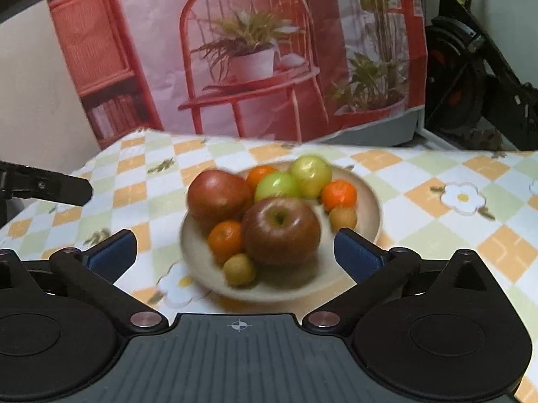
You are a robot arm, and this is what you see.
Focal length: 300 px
**Quick check: is the red apple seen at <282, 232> more than 0.079 metres wide?**
no

**To place the green fruit seen at <280, 183> at the cream plate seen at <275, 285>, would a person move it down or up in the picture?**
down

**In camera-relative terms, what left/right, up/down and forward/back movement carries the cream plate seen at <275, 285> to the position of the red apple seen at <282, 232>? Report lengths in m.**
right by 0.002 metres, up by 0.050 metres, back by 0.013 metres

